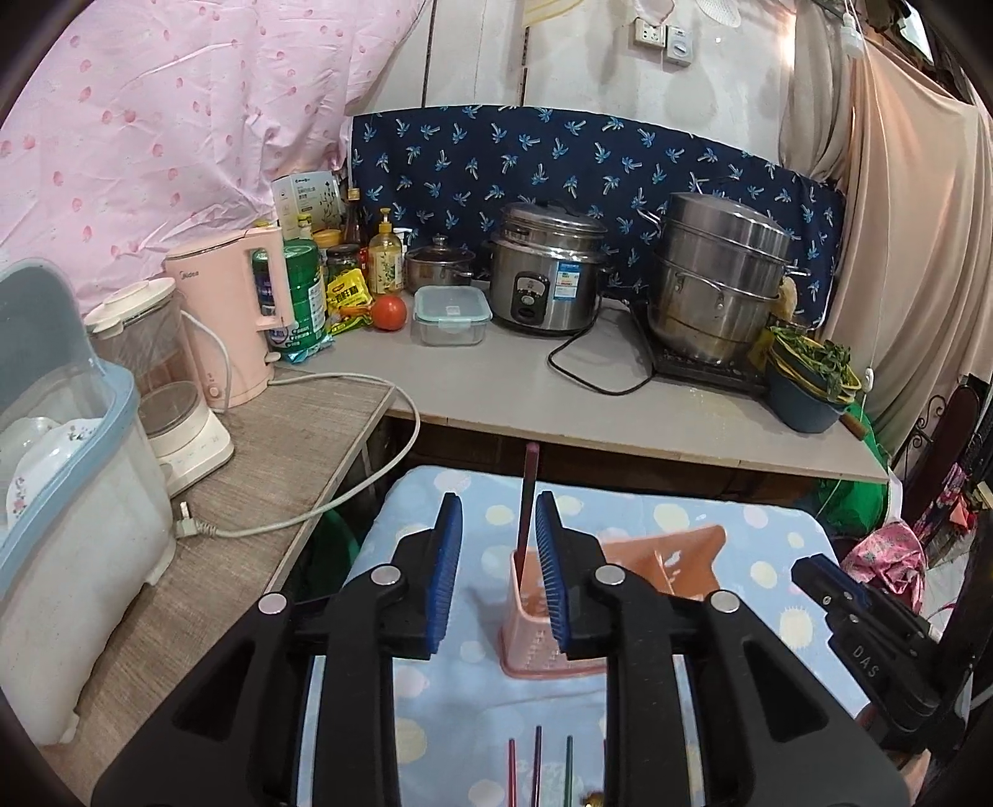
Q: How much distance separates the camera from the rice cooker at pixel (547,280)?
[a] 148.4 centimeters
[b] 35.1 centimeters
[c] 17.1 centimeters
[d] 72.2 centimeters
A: d
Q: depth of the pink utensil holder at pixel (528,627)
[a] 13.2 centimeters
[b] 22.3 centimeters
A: b
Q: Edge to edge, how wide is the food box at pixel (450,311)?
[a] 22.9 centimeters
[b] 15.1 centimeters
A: b
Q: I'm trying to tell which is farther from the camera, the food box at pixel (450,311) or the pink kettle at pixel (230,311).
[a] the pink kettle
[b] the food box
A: b
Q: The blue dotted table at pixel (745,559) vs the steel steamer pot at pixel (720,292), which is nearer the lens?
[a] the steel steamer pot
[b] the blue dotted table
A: b
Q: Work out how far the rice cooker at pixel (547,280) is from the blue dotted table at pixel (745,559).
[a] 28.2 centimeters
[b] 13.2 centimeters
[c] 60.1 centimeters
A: c
